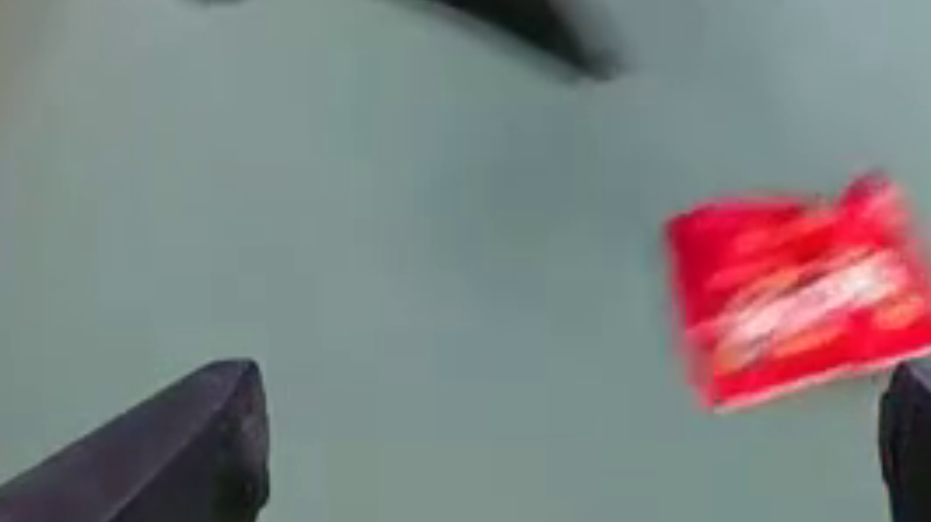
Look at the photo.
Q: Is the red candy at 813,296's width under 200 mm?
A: yes
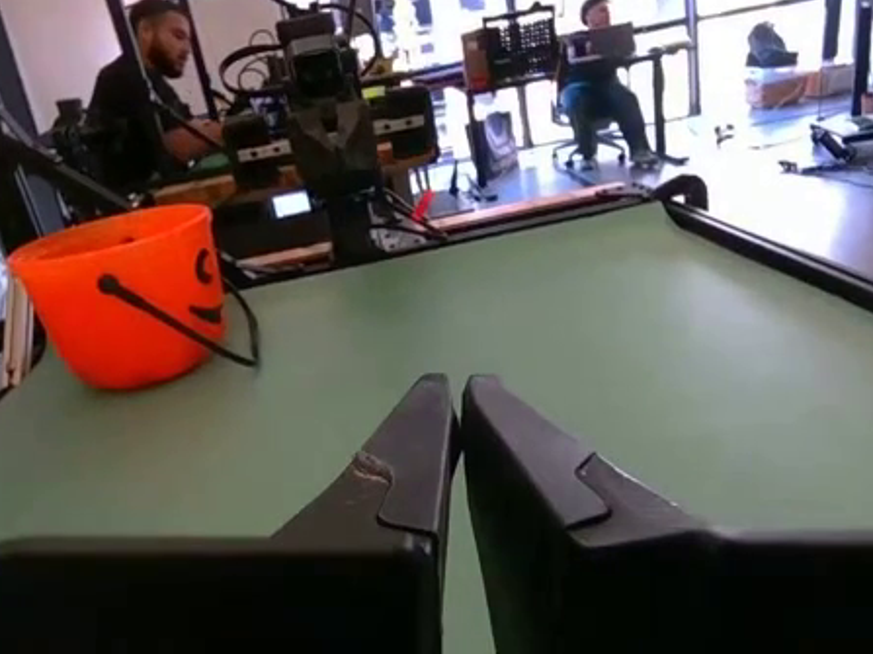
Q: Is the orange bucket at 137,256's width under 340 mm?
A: yes
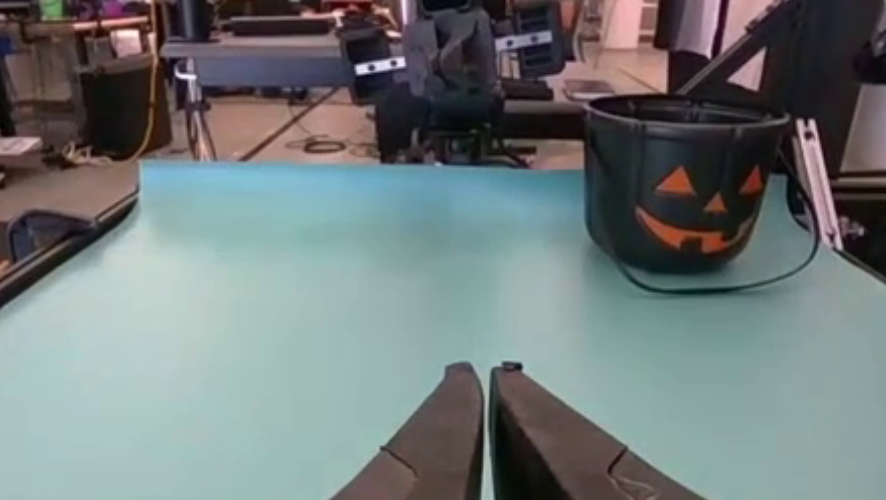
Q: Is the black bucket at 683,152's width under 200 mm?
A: yes
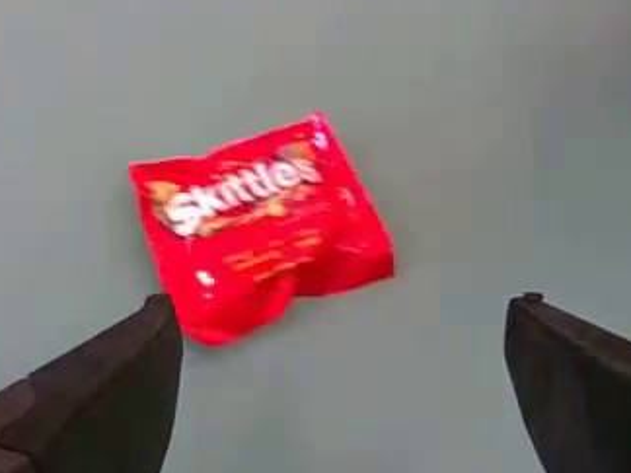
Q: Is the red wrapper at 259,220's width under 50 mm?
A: no
